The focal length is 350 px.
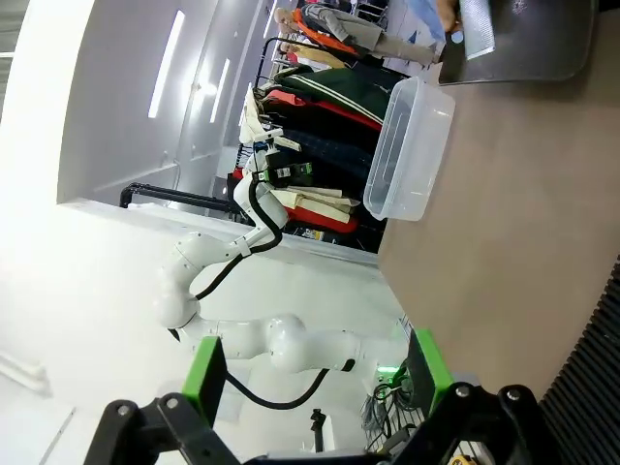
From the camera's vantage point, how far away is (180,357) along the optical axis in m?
2.152

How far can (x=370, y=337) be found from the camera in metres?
0.945

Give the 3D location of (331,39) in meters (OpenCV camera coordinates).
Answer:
(0.211, -1.997, 3.080)

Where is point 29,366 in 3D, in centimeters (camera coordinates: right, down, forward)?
(-243.0, 109.0, 218.2)

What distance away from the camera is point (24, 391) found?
2.205 m

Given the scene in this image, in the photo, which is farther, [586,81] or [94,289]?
[94,289]

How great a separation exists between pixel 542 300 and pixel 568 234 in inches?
3.27

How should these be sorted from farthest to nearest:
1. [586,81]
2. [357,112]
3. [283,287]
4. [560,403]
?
[283,287]
[357,112]
[586,81]
[560,403]

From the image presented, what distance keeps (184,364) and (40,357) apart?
1435 millimetres

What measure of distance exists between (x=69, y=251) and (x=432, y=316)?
224.7 cm

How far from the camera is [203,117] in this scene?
4.807 metres

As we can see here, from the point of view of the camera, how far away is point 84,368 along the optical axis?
2.227m

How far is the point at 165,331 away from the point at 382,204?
5.867 feet

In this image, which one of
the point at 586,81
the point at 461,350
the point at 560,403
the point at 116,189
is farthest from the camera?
the point at 116,189

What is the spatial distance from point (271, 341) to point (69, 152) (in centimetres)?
191.3

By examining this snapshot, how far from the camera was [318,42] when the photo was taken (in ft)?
10.420

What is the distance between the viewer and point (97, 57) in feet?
5.780

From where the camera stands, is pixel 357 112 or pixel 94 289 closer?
pixel 357 112

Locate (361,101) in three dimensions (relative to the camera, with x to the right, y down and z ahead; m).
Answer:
(0.270, -0.733, 1.733)

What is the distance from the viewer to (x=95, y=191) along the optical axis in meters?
2.330

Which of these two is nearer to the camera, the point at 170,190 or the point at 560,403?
the point at 560,403

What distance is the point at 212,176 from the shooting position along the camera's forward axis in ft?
19.860

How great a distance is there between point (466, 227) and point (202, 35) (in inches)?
165.96
